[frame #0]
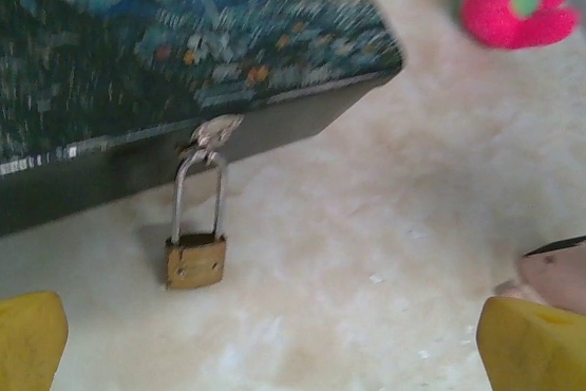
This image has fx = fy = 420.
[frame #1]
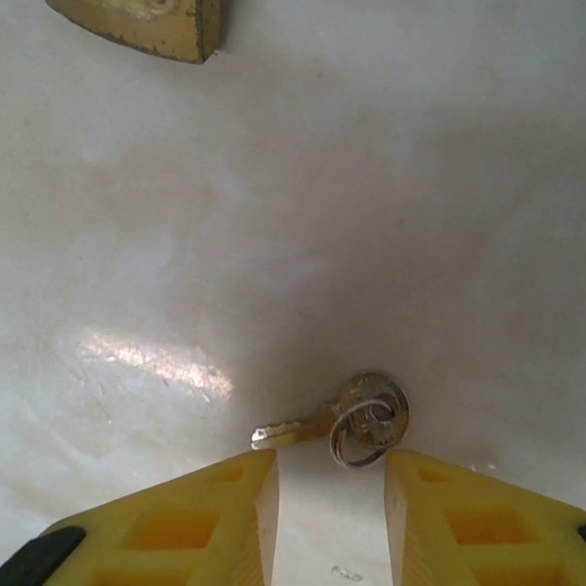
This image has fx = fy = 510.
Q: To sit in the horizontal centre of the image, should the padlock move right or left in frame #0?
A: Right.
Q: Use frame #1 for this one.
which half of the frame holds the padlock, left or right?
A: Left.
